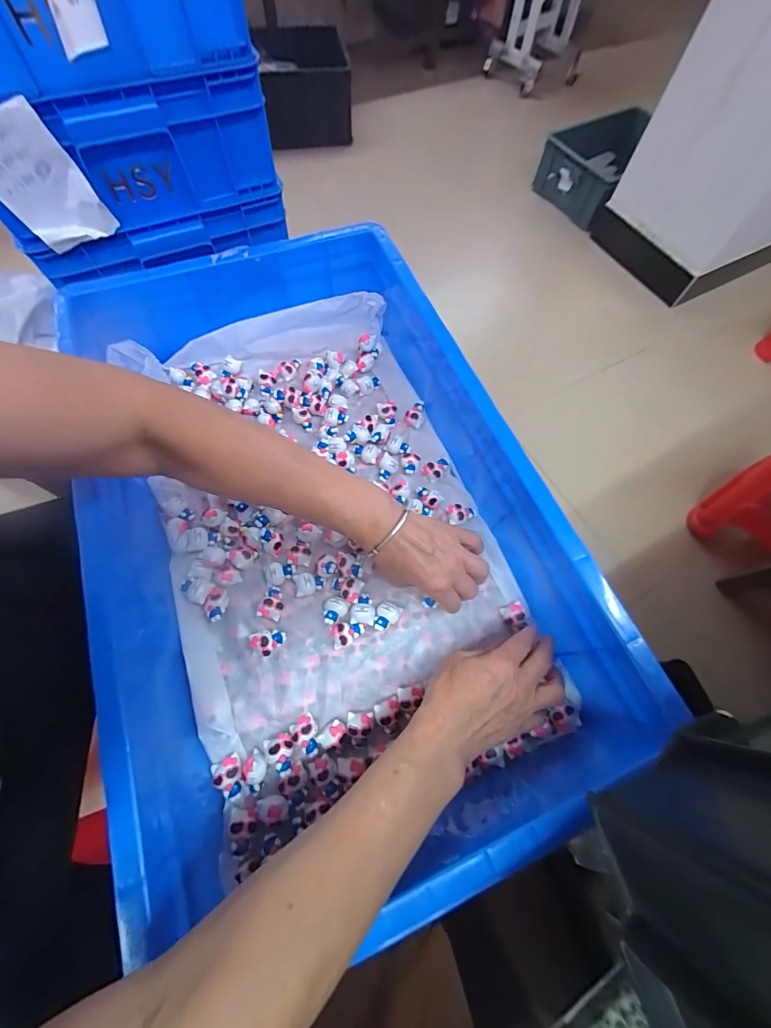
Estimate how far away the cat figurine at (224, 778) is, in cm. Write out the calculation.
Edge pixels: (227, 755), (227, 798)
True size ≈ 3.9 cm
Size in the image = 798 - 755 = 43 px
Focal length ≈ 380 px
Distance = focal length · true size / size in the image = 380 · 3.9 / 43 = 34.5 cm
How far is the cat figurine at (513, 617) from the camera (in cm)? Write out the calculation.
Edge pixels: (508, 603), (520, 630)
True size ≈ 3.2 cm
Size in the image = √((520 - 508)² + (630 - 603)²) = 30 px
Distance = focal length · true size / size in the image = 380 · 3.2 / 30 = 40.5 cm
